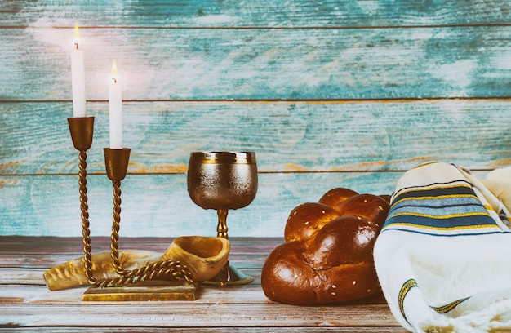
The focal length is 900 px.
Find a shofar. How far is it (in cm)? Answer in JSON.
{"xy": [178, 250], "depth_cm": 107.1}
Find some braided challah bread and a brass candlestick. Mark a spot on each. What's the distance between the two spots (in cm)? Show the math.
Braided challah bread: pixel (326, 250), depth ~ 99.6 cm
Brass candlestick: pixel (125, 275), depth ~ 105.0 cm
Offset in the image plane ~ 23.4 cm
Depth offset = 105.0 - 99.6 = 5.4 cm
Straight-line distance = sqrt(offset in the image plane**2 + depth offset**2) = sqrt(23.4**2 + 5.4**2) = 24.0 cm
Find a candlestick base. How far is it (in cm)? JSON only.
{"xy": [144, 292], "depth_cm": 102.5}
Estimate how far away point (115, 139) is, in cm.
103.1
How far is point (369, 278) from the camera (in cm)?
100.8
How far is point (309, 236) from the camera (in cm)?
103.5
